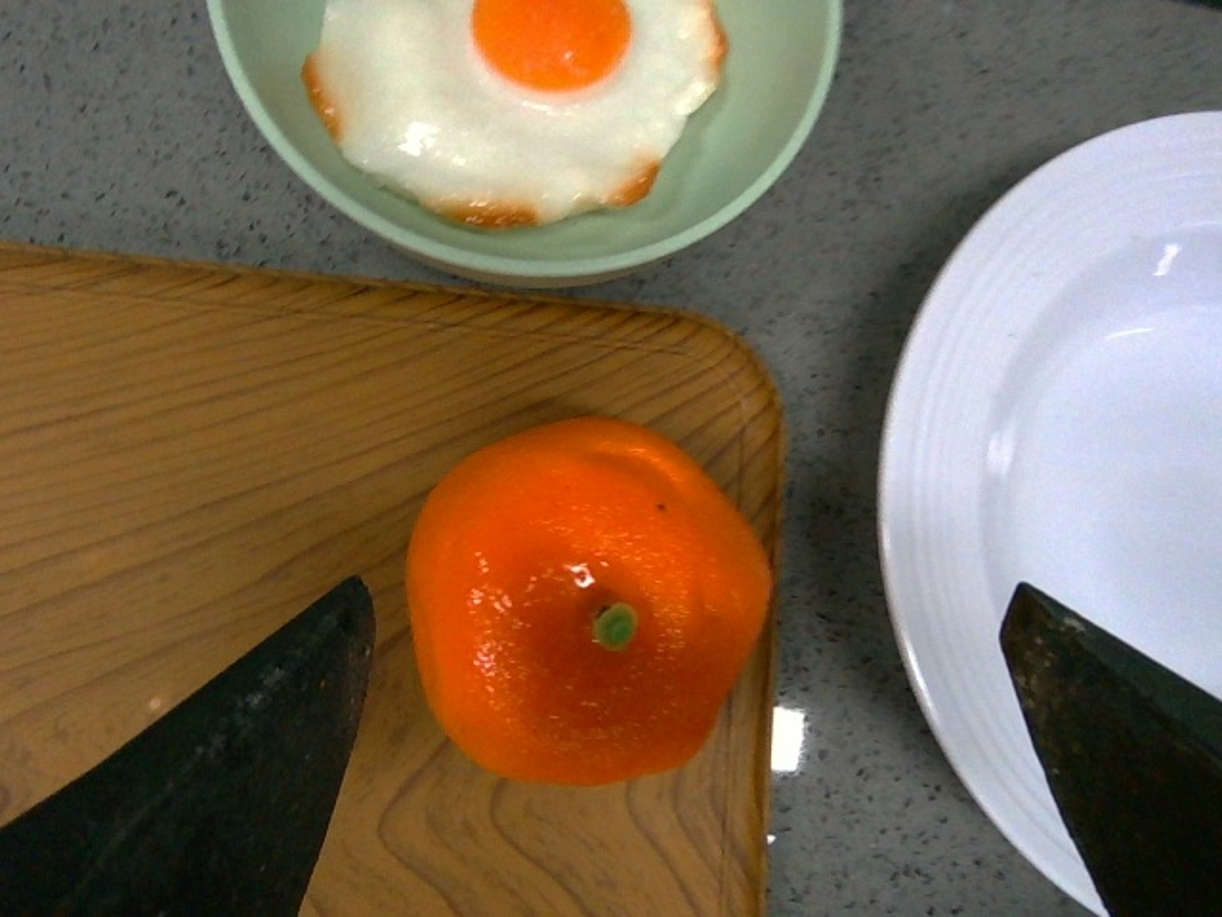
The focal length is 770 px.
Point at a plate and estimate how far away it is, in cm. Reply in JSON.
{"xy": [1070, 421], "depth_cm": 22.2}
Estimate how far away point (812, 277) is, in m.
0.221
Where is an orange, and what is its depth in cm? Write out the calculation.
Pixel: (590, 595)
Opposite edges: (413, 636), (767, 566)
Size in the image = √((767 − 413)² + (636 − 566)²) = 361 px
Real size ≈ 6.8 cm
Depth = focal length × real size ÷ size in the image = 770 × 6.8 ÷ 361 = 14.5 cm
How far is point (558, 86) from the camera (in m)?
0.192
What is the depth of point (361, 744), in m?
0.180
